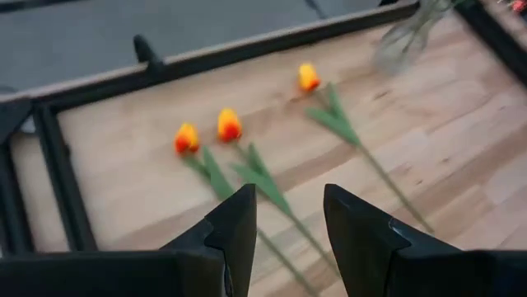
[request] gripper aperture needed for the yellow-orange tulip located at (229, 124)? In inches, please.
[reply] Around 1.2in, I'd say.
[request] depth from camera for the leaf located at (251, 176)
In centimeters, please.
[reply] About 36.6cm from the camera.
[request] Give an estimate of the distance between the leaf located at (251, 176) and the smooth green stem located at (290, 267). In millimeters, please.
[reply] 126mm
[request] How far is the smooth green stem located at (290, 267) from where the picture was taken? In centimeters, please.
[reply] Looks like 33.7cm.
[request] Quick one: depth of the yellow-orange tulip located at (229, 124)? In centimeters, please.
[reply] Maybe 36.7cm.
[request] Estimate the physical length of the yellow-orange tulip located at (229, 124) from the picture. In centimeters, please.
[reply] About 4.6cm.
